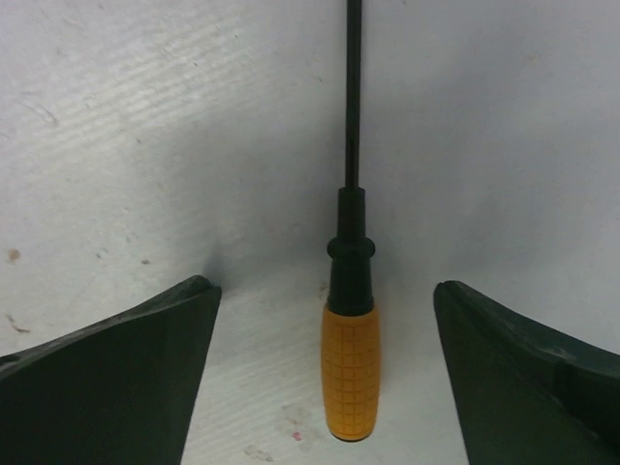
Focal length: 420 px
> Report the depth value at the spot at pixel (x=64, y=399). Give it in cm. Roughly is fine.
6 centimetres
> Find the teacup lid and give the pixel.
not visible
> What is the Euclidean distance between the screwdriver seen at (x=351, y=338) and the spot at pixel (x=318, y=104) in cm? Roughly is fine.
8 centimetres
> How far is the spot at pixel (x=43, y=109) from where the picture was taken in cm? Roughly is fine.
13 centimetres
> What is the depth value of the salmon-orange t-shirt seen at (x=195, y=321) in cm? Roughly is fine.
not in view
